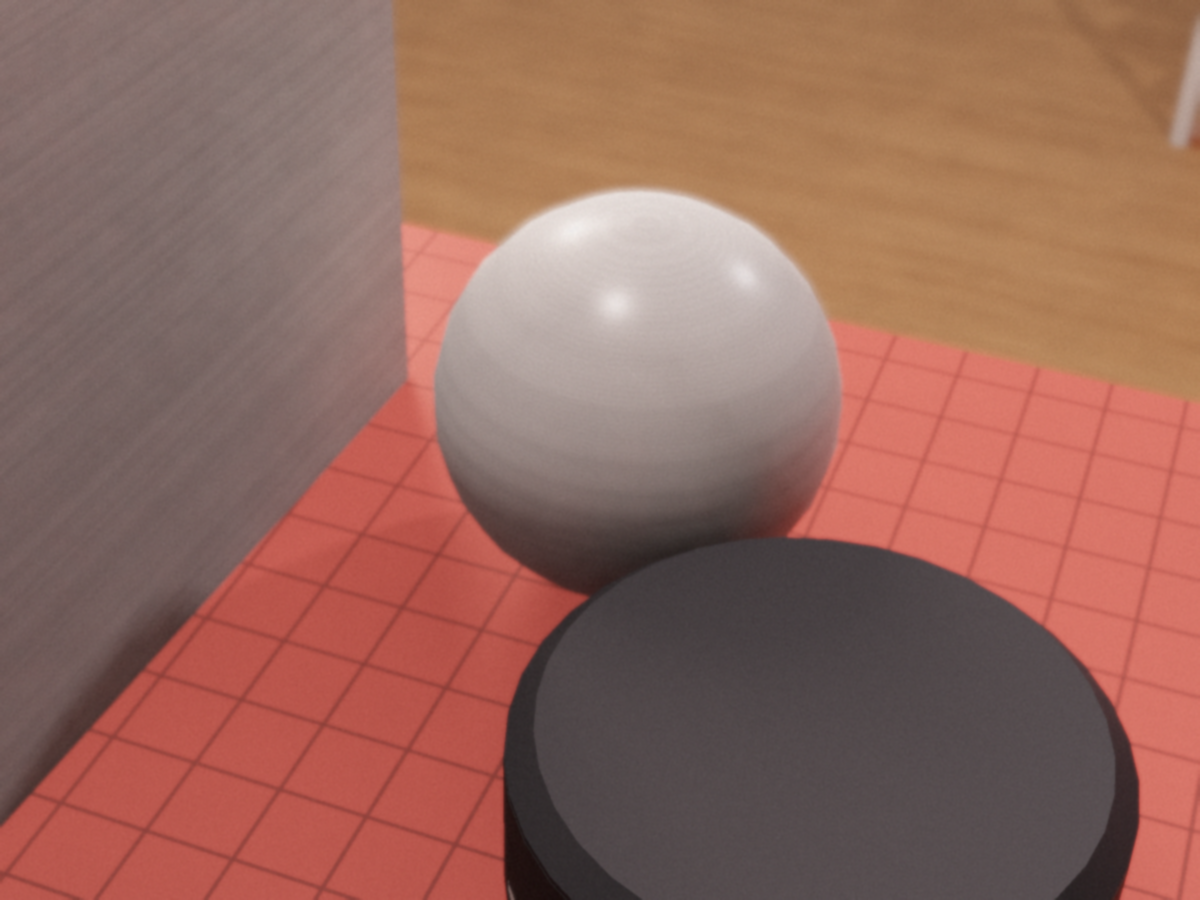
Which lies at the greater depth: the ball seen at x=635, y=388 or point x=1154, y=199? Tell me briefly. Point x=1154, y=199 is more distant.
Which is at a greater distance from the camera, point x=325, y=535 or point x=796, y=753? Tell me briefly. I think point x=325, y=535.
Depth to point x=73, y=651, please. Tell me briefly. Around 0.293 meters.
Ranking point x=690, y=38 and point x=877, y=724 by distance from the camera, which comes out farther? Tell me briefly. Point x=690, y=38 is the more distant one.
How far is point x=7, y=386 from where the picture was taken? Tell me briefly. Roughly 0.259 meters from the viewpoint.
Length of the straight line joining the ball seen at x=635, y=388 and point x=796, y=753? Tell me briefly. approx 0.061 meters
